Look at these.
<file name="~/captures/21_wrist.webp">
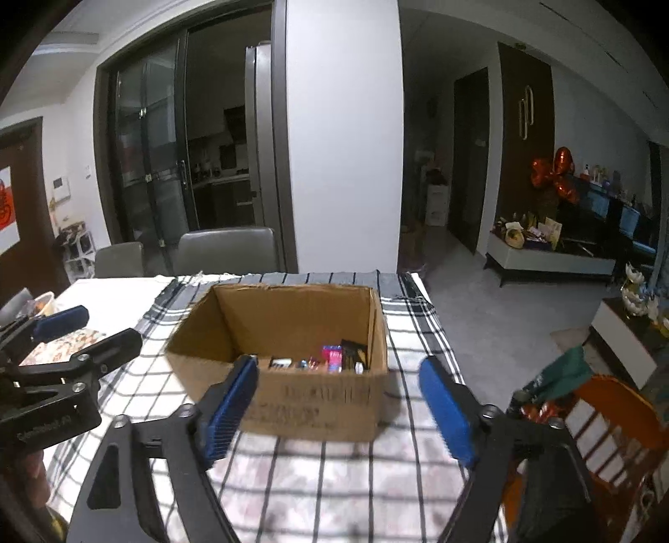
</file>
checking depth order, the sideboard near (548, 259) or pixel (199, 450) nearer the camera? Pixel (199, 450).
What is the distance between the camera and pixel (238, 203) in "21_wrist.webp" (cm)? 317.8 cm.
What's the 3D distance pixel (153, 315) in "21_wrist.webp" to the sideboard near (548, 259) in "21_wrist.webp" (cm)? 273.6 cm.
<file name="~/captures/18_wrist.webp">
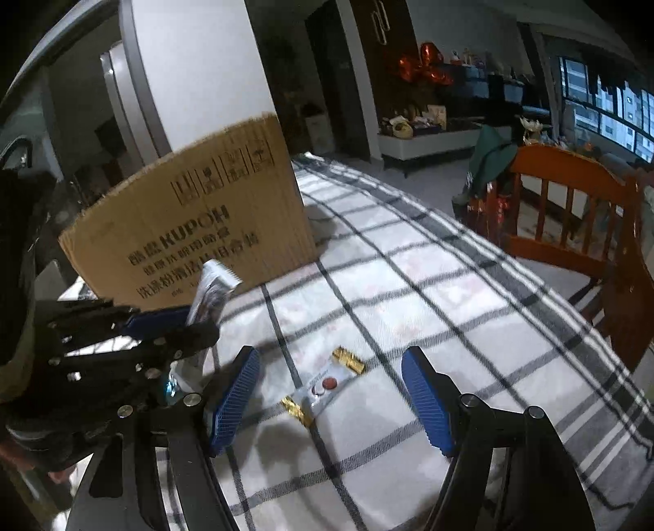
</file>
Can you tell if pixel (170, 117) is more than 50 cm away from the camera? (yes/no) Yes.
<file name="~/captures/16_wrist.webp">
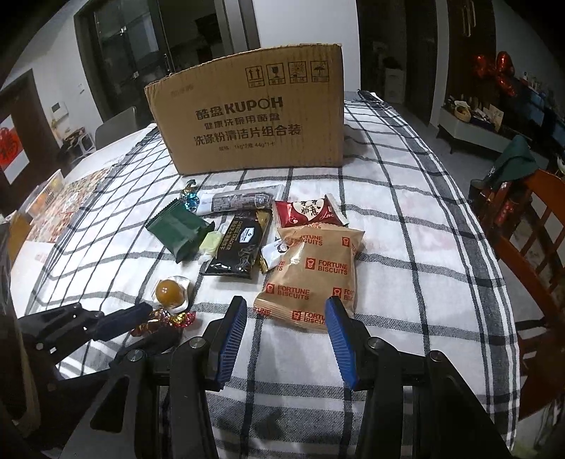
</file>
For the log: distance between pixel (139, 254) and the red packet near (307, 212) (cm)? 19.1 cm.
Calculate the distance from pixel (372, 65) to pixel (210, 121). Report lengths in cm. 347.4 cm.
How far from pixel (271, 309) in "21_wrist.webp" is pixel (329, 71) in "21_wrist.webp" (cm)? 127.7 cm.
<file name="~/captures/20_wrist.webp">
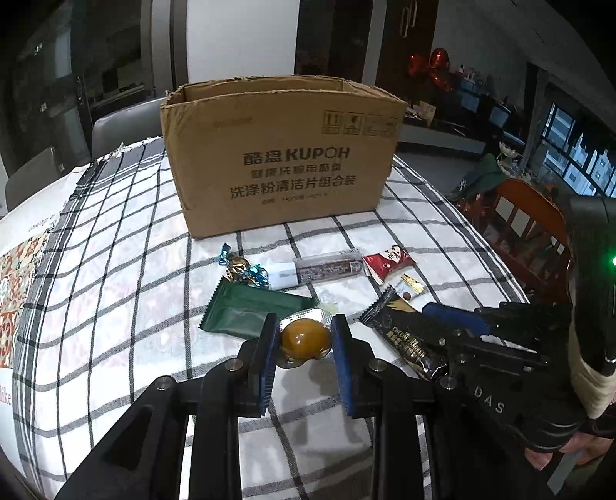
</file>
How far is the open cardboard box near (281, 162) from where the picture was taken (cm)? 20.6 cm.
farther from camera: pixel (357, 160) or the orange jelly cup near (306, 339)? Pixel (357, 160).
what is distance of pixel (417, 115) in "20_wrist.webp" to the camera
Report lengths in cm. 192.2 cm.
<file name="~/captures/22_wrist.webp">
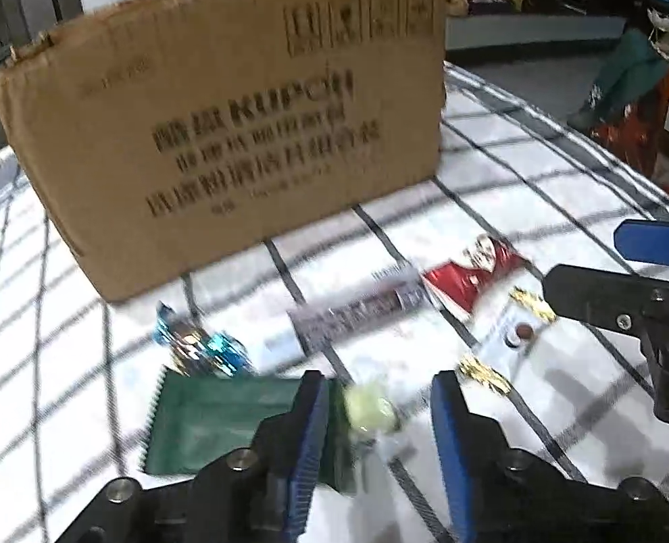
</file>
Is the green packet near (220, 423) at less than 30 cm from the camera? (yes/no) Yes.
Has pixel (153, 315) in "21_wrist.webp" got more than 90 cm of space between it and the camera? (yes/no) No.
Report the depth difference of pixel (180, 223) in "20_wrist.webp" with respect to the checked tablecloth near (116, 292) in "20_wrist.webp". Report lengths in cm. 7.3 cm.
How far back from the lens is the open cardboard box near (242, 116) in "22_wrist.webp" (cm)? 18.8 cm.
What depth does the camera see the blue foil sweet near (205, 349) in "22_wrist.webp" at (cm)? 18.7 cm.
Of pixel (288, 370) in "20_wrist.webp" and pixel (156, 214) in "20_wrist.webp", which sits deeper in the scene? Pixel (156, 214) in "20_wrist.webp".
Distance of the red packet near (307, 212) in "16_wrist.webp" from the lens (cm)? 18.7 cm.
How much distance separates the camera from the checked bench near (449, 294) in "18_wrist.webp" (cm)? 19.3 cm.
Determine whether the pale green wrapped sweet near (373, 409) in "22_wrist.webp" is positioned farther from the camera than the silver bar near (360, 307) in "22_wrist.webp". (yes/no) No.
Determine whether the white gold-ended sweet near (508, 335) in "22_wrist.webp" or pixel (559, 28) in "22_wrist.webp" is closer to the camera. The white gold-ended sweet near (508, 335) in "22_wrist.webp".
